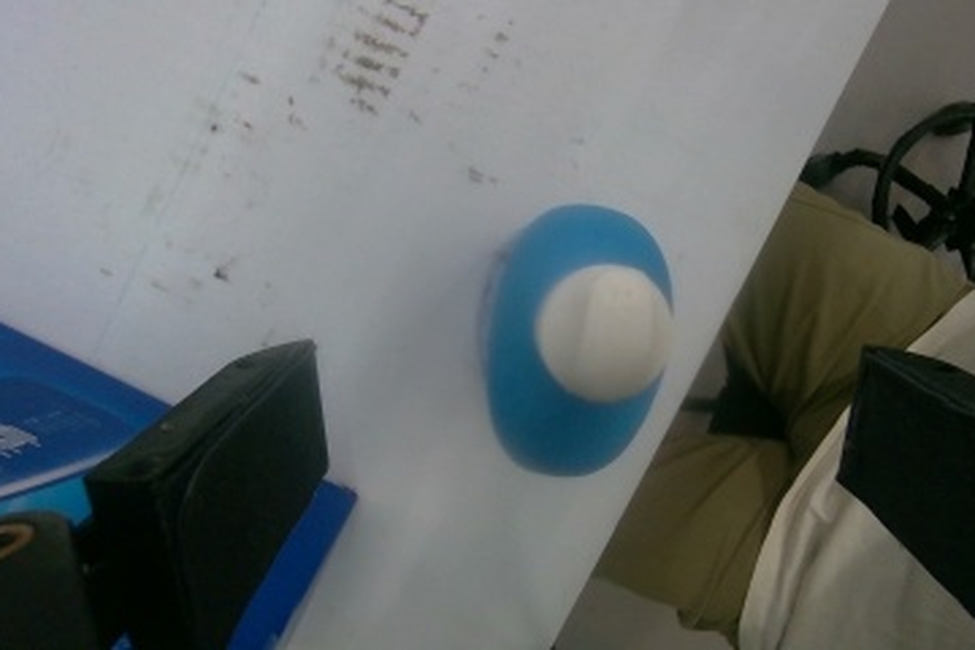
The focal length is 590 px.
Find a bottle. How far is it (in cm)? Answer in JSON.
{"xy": [572, 356], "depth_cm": 13.7}
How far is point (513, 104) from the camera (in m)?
0.318
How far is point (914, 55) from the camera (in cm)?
103.8
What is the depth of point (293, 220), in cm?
31.1
